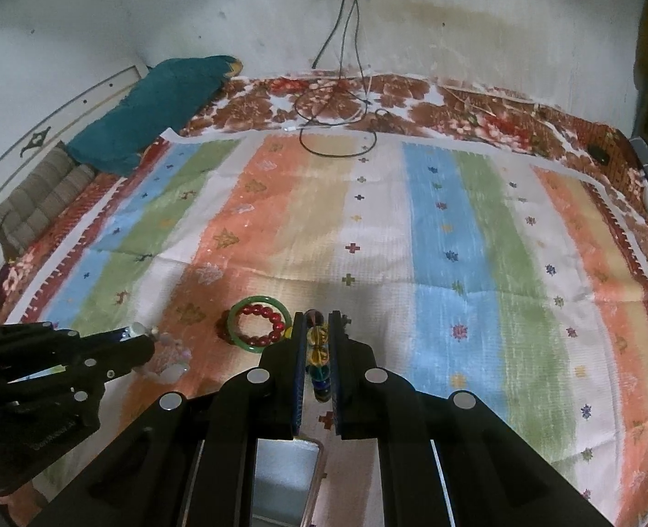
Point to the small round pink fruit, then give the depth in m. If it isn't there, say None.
None
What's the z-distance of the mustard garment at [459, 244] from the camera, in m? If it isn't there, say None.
None
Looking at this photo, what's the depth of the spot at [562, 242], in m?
0.374 metres
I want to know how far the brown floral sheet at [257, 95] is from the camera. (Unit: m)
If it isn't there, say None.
0.766 metres
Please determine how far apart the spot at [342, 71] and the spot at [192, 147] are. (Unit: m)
0.553 metres
